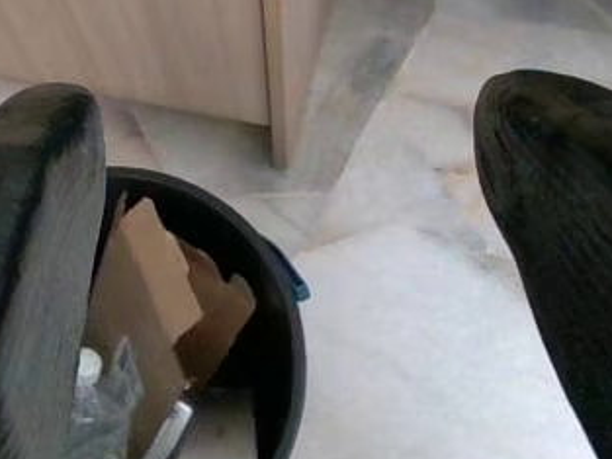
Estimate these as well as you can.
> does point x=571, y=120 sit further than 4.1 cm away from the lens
yes
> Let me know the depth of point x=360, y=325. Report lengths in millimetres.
roughly 800 mm
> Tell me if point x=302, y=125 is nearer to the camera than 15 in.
no
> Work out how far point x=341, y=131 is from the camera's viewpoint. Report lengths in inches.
roughly 34.4 in
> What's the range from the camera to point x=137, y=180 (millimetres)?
roughly 560 mm
